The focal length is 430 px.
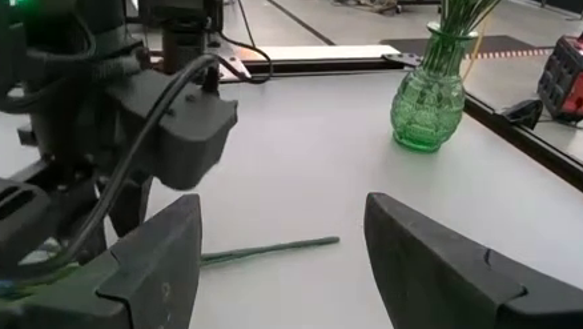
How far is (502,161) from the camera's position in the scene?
1.667 feet

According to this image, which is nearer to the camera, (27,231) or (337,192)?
(27,231)

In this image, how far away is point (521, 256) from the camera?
379 mm

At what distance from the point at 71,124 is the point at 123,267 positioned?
0.524ft

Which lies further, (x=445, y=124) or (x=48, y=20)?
(x=445, y=124)

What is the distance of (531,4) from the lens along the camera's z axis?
17.526 feet

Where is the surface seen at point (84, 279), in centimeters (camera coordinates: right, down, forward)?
(-3.1, 1.7, 6.1)

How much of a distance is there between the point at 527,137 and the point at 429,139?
13.4 cm

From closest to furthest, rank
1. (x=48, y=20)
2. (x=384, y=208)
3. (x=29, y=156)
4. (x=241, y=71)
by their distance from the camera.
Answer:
(x=384, y=208), (x=48, y=20), (x=29, y=156), (x=241, y=71)

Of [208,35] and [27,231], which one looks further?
[208,35]

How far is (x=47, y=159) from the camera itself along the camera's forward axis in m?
0.21

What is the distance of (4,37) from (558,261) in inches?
16.51

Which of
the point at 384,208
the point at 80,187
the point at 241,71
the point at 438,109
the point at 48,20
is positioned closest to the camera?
the point at 384,208

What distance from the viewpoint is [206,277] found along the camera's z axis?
0.31 meters

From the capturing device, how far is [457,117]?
1.564ft

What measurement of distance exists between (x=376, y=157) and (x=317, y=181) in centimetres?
8.6

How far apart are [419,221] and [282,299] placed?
9.04 inches

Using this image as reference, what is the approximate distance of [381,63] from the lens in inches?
27.13

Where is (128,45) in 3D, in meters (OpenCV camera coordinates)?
(-0.085, -0.061, 0.212)

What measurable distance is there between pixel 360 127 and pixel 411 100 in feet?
0.23

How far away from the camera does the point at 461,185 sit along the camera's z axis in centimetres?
45.5

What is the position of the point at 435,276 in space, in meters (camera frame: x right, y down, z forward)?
(0.025, 0.019, 0.078)

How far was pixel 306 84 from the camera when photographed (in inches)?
23.76
